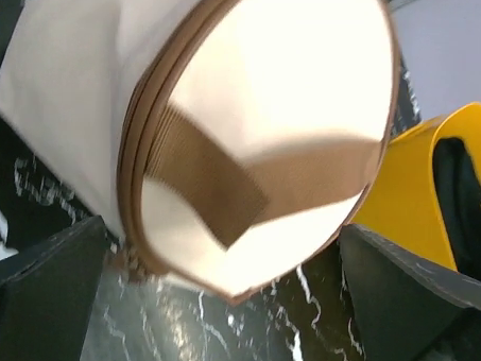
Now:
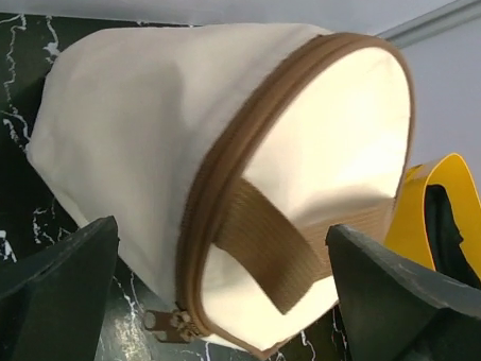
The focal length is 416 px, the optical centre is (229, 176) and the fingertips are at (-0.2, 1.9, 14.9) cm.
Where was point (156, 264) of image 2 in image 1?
[108, 204]
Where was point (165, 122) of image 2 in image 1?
[107, 58]
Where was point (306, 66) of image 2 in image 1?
out of view
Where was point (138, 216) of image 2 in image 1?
[88, 155]
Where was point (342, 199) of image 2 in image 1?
[309, 138]
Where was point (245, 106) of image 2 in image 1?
[173, 31]
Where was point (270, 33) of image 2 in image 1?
out of view
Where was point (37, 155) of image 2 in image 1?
[0, 101]
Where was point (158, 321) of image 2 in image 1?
[117, 260]
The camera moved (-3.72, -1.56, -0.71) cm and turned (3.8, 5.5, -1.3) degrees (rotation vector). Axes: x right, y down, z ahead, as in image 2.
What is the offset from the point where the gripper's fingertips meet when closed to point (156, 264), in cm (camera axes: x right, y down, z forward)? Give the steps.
In image 1: (108, 204)
Lens distortion: small
Corrected for the turn = (108, 204) rotated by (-3.8, -5.5, 1.3) degrees = (61, 230)
Shift in x = 61 - 156 = -95 px
Pixels from centre = 61 - 229 = -168 px
Depth = (focal length · move right - pixels from centre · move ahead) / shift = (416 · (-3.72) - (-168) · (-0.71)) / (-95) = (-1547.52 - 119.28) / (-95) = -1666.8 / (-95) = 17.5 cm
Right of the camera = (x - centre x) · depth / focal length = (156 - 229) · 17.5 / 416 = -3.1 cm
Down from the camera = (y - centre y) · depth / focal length = (264 - 176) · 17.5 / 416 = 3.7 cm
From the fingertips = (right, down, depth) - fingertips = (-3.1, 3.7, 17.5) - (-0.2, 1.9, 14.9) = (-2.9, 1.8, 2.6) cm
Between the fingers? no
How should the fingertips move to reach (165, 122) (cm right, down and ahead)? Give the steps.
In image 1: (107, 58)
Lens distortion: small
Corrected for the turn = (107, 58) rotated by (-3.8, -5.5, 1.3) degrees = (67, 81)
Shift in x = 67 - 165 = -98 px
Pixels from centre = 67 - 229 = -162 px
Depth = (focal length · move right - pixels from centre · move ahead) / shift = (416 · (-3.72) - (-162) · (-0.71)) / (-98) = (-1547.52 - 115.02) / (-98) = -1662.54 / (-98) = 17.0 cm
Right of the camera = (x - centre x) · depth / focal length = (165 - 229) · 17.0 / 416 = -2.6 cm
Down from the camera = (y - centre y) · depth / focal length = (122 - 176) · 17.0 / 416 = -2.2 cm
From the fingertips = (right, down, depth) - fingertips = (-2.6, -2.2, 17.0) - (-0.2, 1.9, 14.9) = (-2.4, -4.1, 2.1) cm
Between the fingers? no
